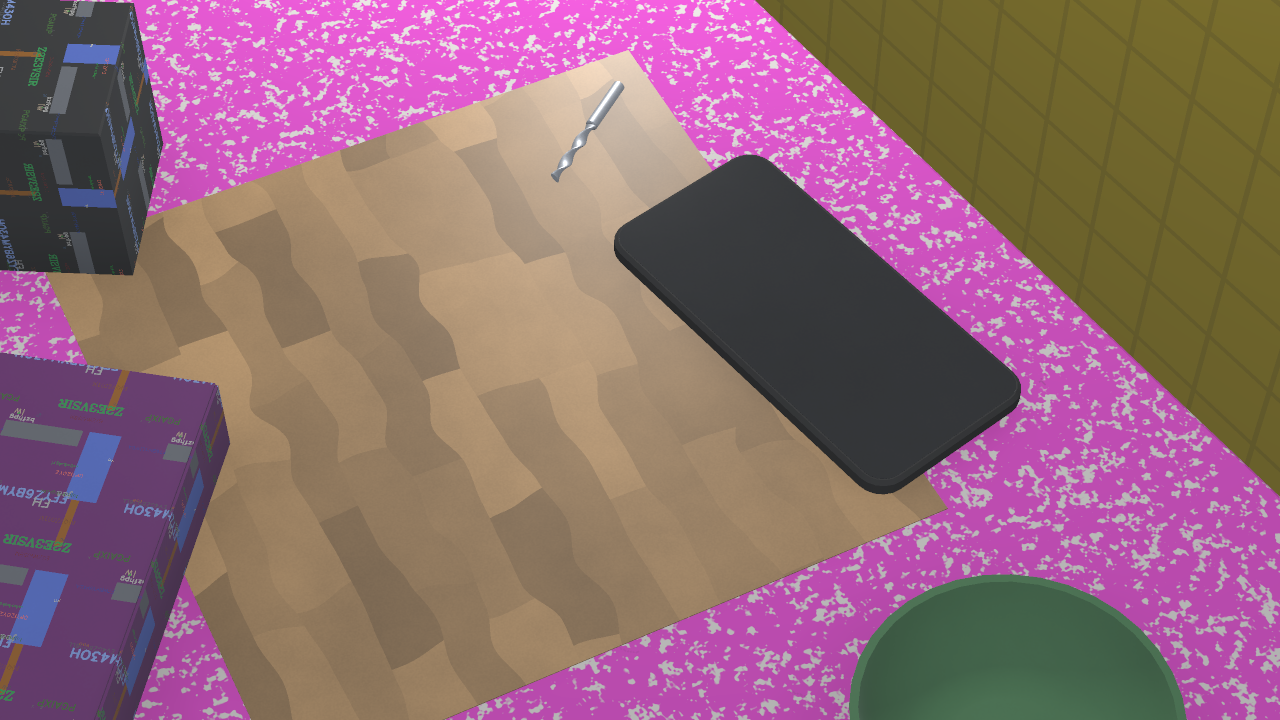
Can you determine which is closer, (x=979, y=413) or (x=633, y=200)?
(x=979, y=413)

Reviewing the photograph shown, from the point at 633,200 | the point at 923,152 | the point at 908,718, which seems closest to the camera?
the point at 908,718

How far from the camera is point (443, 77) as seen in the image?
1.051 m

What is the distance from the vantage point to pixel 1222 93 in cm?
134.8

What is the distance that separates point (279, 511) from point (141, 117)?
0.175 meters

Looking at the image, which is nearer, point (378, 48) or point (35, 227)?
point (35, 227)

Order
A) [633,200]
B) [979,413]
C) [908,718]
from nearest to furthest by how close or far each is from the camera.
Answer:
[908,718]
[979,413]
[633,200]

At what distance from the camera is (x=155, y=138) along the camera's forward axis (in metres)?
1.011

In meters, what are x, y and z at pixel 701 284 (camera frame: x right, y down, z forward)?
(0.023, -0.028, 0.970)

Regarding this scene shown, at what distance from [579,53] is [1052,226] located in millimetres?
564

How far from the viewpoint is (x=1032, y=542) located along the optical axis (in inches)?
35.69

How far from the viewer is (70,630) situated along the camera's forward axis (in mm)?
842

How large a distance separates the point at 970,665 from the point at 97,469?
1.001 feet

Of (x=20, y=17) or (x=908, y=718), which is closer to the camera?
(x=908, y=718)

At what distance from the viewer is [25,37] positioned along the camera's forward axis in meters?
0.953

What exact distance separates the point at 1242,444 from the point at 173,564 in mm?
790

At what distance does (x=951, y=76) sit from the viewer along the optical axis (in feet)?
5.147

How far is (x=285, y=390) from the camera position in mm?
948

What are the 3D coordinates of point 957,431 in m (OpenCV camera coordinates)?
(0.114, 0.026, 0.926)

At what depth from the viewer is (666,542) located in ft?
2.972

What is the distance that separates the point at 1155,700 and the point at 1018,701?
4.6 centimetres

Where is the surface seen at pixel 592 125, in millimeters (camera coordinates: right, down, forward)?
(-19, -94, 1027)

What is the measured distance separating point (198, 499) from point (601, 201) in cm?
20.7
